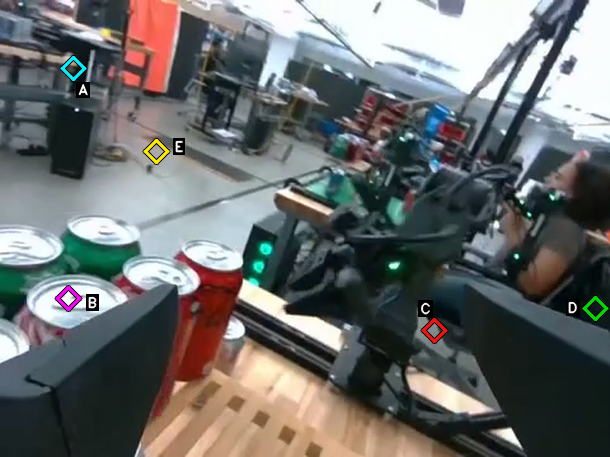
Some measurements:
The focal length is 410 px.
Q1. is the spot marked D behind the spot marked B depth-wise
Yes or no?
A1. yes

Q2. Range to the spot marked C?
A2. 2.2 m

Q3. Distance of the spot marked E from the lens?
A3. 4.4 m

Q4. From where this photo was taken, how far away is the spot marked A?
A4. 3.4 m

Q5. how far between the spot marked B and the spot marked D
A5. 2.1 m

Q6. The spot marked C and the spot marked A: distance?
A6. 3.5 m

